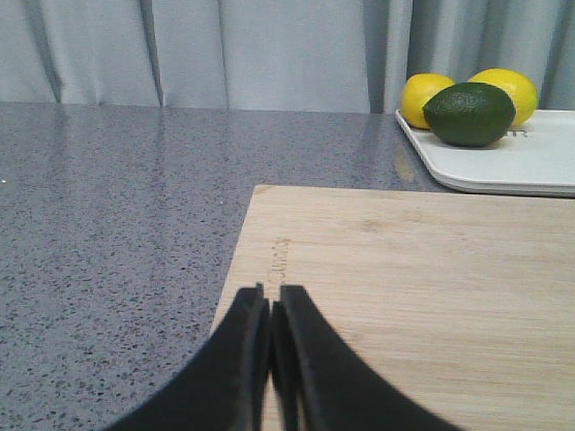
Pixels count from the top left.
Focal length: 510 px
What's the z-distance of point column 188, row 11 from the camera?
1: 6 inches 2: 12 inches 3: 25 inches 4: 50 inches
3
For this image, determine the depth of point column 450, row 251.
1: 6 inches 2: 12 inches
2
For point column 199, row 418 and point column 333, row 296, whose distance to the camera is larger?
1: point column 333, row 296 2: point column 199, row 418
1
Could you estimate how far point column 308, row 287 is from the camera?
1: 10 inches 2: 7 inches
1
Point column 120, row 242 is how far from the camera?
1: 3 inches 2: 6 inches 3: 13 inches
3
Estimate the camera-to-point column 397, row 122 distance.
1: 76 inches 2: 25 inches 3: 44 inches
2
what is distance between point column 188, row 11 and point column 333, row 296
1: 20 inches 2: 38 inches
1
